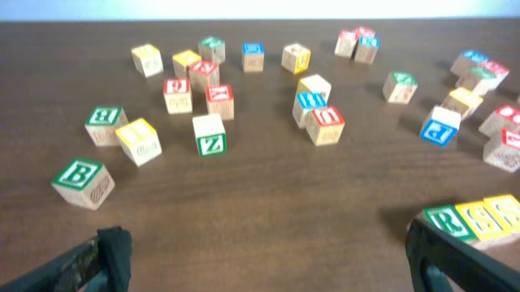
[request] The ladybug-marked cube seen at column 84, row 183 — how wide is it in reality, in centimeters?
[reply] 4.4 centimeters.
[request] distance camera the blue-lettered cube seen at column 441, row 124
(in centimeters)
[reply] 30.4 centimeters.
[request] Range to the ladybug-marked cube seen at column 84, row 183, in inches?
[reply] 8.5 inches.
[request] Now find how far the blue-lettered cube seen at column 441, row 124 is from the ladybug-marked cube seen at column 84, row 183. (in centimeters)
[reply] 37.2 centimeters.
